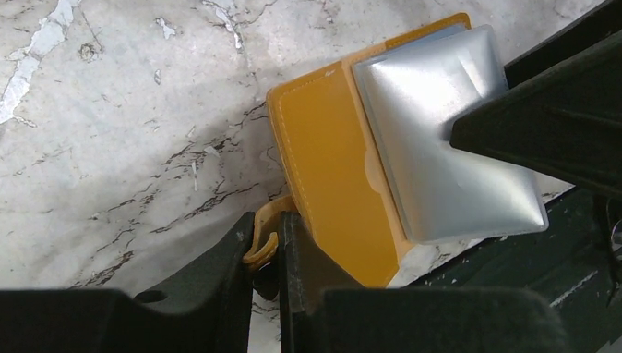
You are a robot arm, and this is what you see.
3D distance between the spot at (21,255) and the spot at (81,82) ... 0.064 meters
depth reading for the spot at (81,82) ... 0.138 meters
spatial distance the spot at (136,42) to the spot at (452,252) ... 0.195 meters
